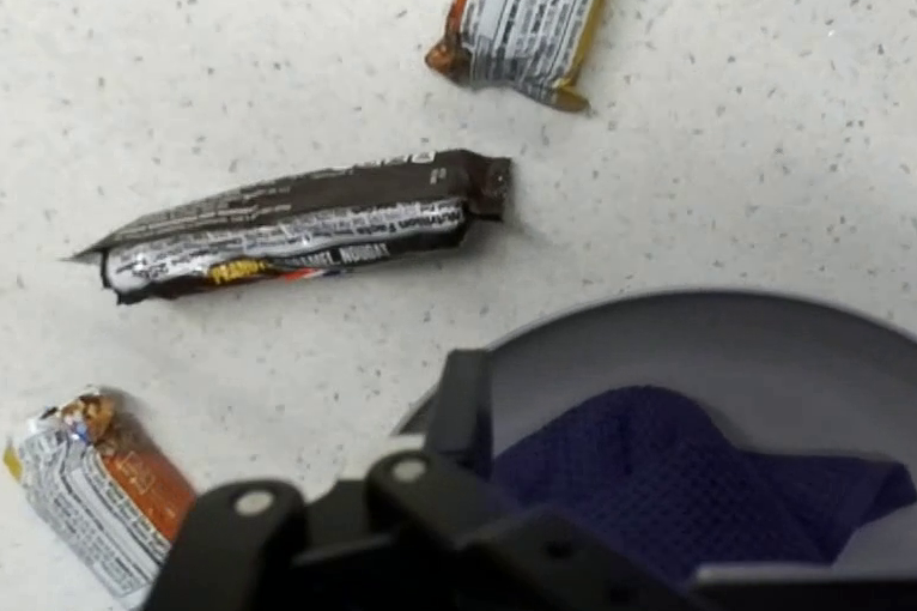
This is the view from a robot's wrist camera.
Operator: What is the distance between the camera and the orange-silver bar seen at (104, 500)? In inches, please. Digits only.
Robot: 11.9
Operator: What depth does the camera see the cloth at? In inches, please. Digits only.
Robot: 10.5
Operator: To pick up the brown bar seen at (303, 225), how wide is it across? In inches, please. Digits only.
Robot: 1.2
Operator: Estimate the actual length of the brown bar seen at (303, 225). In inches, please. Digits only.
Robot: 5.1
